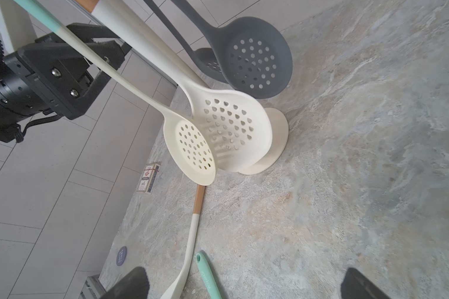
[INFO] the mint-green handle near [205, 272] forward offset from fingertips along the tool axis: 17.1 cm
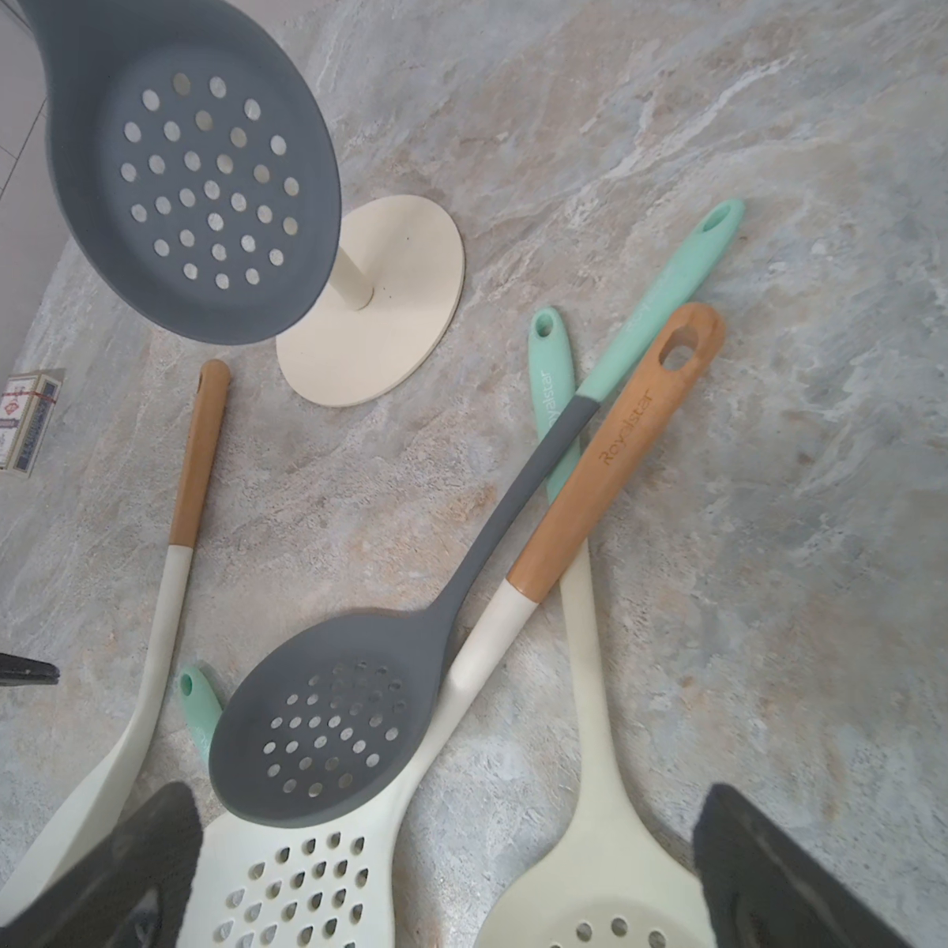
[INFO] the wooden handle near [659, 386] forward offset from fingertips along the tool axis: 14.1 cm
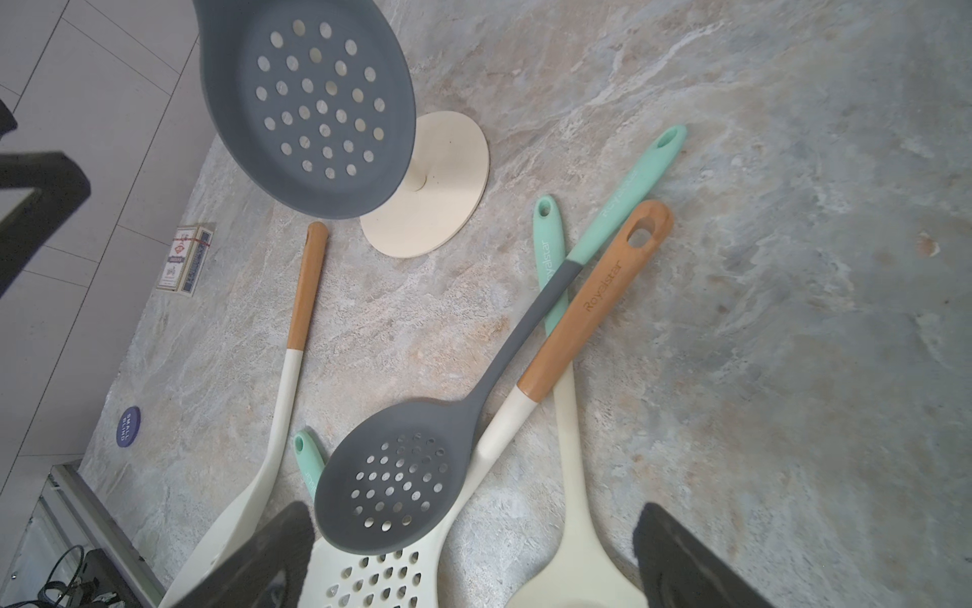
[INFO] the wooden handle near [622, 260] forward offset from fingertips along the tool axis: 12.4 cm
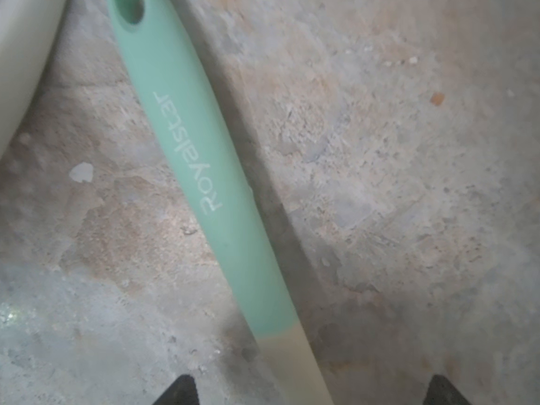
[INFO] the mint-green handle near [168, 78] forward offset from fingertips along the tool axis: 3.2 cm
